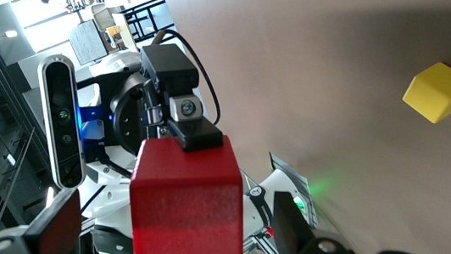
Seen from the wrist camera, the yellow cube seen at (437, 92) is offset from the fingertips by 0.30 m to the right.
The yellow cube seen at (437, 92) appears at a camera distance of 0.39 m.
The separation between the fingertips and the block seen at (188, 212) measures 0.04 m.
